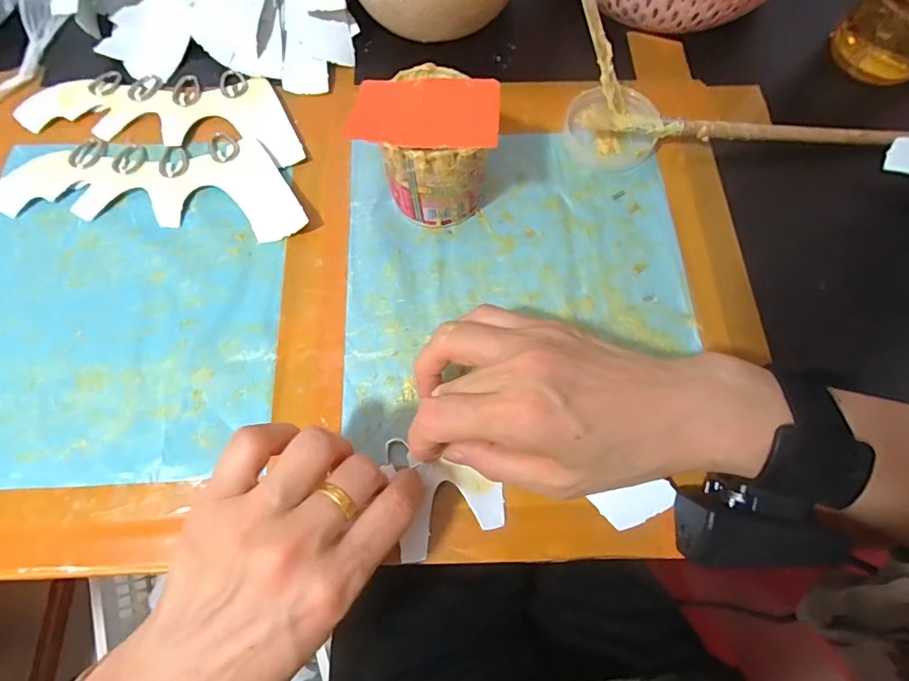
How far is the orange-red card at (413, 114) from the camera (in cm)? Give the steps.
Endpoints: (349, 113), (499, 113)
Real span ≈ 8.3 cm
Span in the image = 499 − 349 = 150 px
Focal length ≈ 460 px
Depth = focal length × real span / span in the image = 460 × 8.3 / 150 = 25.5 cm
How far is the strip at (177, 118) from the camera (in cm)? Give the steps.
Endpoints: (14, 109), (304, 150)
Real span ≈ 22.5 cm
Span in the image = √((304 − 14)² + (150 − 109)²) = 293 px
Depth = focal length × real span / span in the image = 460 × 22.5 / 293 = 35.3 cm
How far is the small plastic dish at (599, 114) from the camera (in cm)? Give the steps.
Endpoints: (565, 118), (660, 118)
Real span ≈ 6.8 cm
Span in the image = 660 − 565 = 95 px
Depth = focal length × real span / span in the image = 460 × 6.8 / 95 = 32.9 cm
